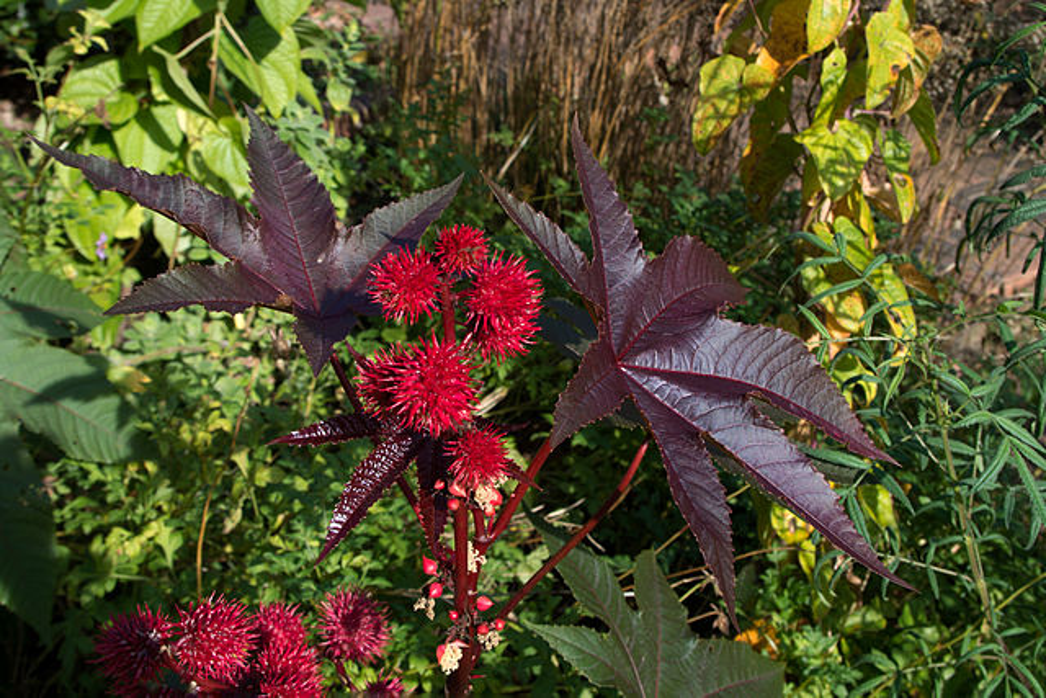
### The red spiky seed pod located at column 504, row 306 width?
1.4 inches

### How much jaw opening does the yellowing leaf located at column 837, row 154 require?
2.0 inches

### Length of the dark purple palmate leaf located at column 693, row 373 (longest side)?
8.1 inches

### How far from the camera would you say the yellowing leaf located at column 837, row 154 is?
27.6 inches

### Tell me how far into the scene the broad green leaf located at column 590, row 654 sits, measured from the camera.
16.6 inches

